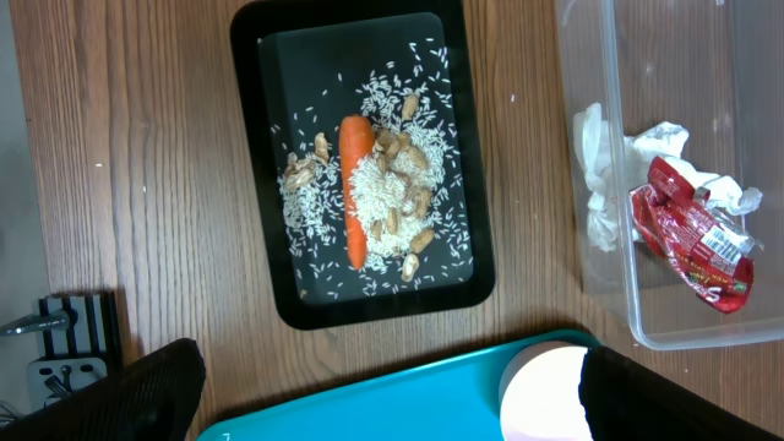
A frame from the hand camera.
To separate the red wrapper from the gripper, is it good advice to move the red wrapper toward the camera image's left?
Answer:
no
With y growing downward, would a filter keeping objects whose y is greater than the y of the red wrapper keep the carrot?
Answer:
no
If objects are stored in an array ordered by image column, with index 0 at the left, which gets index 0: the carrot or the red wrapper?
Answer:
the carrot
In a Cartesian frame with y pointing up over the image, would subtracting the y of the red wrapper from the y of the carrot give a positive or negative number?
Answer:
positive
